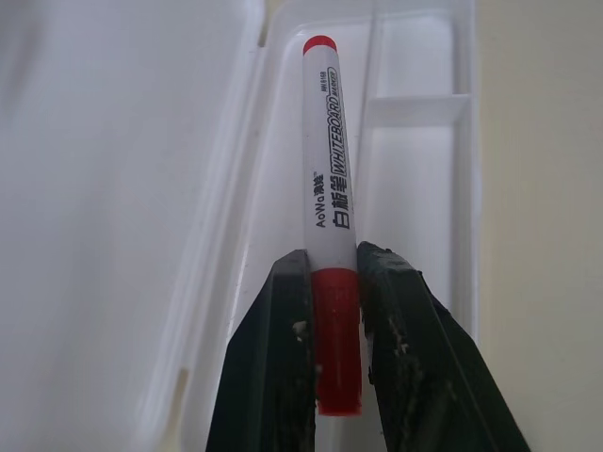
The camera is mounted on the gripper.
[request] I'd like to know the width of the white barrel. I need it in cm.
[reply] 1.3 centimeters
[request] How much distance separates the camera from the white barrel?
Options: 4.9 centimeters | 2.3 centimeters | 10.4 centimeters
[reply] 10.4 centimeters
